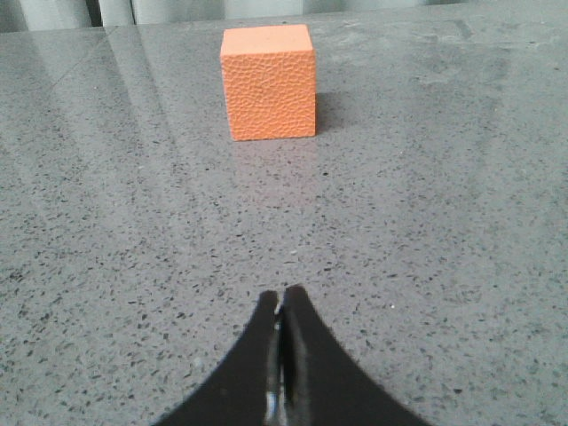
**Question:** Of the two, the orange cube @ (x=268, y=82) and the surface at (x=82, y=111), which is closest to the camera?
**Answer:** It's the orange cube @ (x=268, y=82).

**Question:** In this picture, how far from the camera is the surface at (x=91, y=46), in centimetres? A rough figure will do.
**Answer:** 52 centimeters from the camera.

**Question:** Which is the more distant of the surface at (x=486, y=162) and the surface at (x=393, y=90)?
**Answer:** It's the surface at (x=393, y=90).

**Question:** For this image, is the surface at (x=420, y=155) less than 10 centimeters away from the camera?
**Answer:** no

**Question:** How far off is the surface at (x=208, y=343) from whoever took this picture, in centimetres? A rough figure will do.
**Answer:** It's 17 centimeters away.

